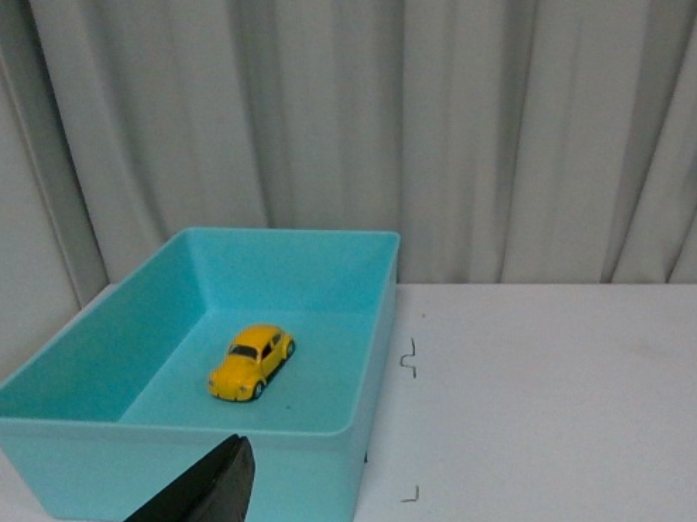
Suppose someone pokes the turquoise bin located at column 112, row 411 so it slides left in the picture; does it go toward the centre or away from the centre of the frame? Answer: Away from the centre.
Where would you grab the turquoise bin located at column 112, row 411, its left or right side, to pull it out toward the nearest side edge of the image? Answer: Left.
